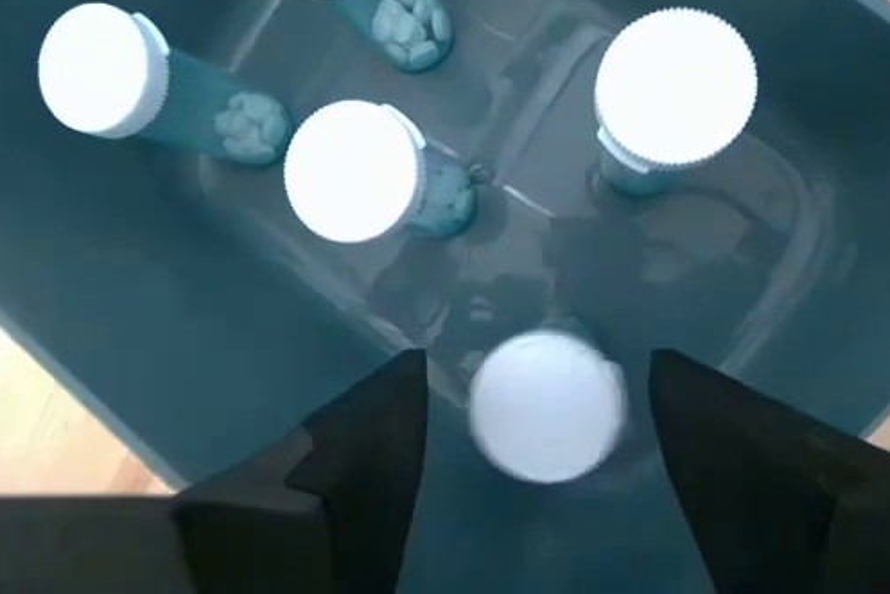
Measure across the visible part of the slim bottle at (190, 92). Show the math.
True size ≈ 6.3 cm
Endpoints: (39, 54), (288, 117)
Size in pixels = √((288 - 39)² + (117 - 54)²) = 257 px
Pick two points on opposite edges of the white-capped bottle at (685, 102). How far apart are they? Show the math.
True size ≈ 2.7 cm
Endpoints: (594, 102), (754, 102)
Size in pixels = 754 - 594 = 160 px
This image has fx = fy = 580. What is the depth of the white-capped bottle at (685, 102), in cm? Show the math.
Distance from the camera = focal length × true size / size in pixels = 580 × 2.7 / 160 = 9.8 cm
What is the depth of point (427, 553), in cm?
12.3
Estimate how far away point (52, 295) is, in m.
0.113
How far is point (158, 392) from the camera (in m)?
0.111
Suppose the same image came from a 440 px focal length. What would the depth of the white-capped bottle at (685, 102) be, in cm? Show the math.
Distance from the camera = focal length × true size / size in pixels = 440 × 2.7 / 160 = 7.4 cm
